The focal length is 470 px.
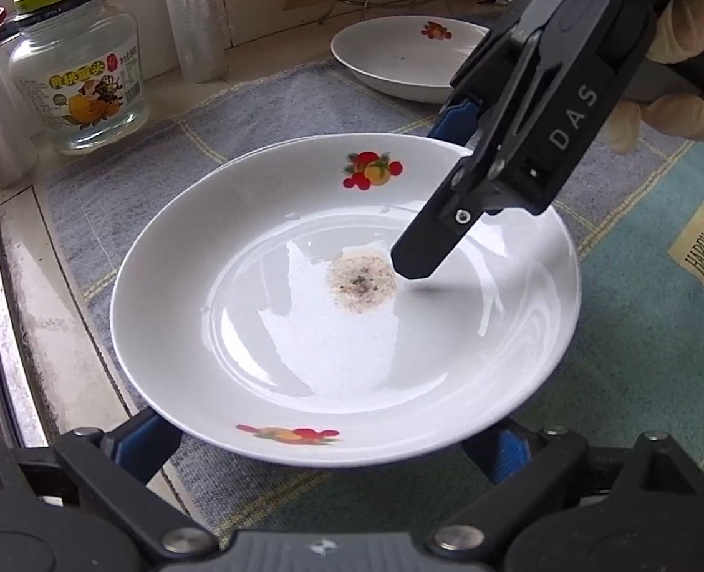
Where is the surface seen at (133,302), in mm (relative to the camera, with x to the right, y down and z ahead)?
(-78, 6, 153)

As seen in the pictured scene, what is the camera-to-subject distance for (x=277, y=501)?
15.9cm

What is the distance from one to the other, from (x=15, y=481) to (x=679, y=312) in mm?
294

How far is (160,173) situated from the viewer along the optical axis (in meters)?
0.305

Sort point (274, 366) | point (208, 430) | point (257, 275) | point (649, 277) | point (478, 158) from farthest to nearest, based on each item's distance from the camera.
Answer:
point (649, 277)
point (257, 275)
point (274, 366)
point (478, 158)
point (208, 430)

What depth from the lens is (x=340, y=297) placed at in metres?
0.183

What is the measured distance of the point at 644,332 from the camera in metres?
0.210

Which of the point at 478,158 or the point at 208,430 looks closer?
the point at 208,430

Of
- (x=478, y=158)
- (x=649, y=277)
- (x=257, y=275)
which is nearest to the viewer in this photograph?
(x=478, y=158)

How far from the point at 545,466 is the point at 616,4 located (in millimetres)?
122

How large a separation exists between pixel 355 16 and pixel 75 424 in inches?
21.18

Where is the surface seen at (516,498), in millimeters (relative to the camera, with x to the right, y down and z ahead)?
(29, 36, 70)

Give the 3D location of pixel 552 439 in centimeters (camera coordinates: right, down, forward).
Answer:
(4.6, 3.4, 9.4)

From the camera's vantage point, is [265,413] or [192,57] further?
[192,57]

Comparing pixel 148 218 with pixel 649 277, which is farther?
pixel 148 218

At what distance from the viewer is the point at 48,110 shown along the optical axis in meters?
0.293

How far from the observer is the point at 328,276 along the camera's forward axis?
0.190 meters

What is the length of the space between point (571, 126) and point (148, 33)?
443 millimetres

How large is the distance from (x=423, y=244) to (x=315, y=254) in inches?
2.16

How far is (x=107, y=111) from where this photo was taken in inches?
12.63

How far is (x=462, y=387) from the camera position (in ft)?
0.474

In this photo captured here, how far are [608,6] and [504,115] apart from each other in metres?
0.050

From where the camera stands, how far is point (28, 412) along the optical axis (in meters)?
0.177
